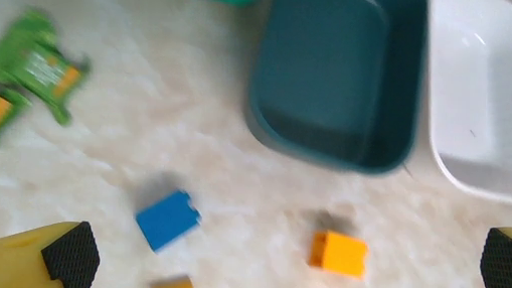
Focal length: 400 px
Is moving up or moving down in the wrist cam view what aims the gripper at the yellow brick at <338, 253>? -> down
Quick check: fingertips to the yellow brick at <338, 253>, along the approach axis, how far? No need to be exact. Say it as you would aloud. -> eighteen centimetres
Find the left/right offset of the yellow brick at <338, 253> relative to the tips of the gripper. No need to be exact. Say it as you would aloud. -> right four centimetres
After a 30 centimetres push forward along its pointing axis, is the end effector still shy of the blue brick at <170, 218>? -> no
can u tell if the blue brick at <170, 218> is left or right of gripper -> left
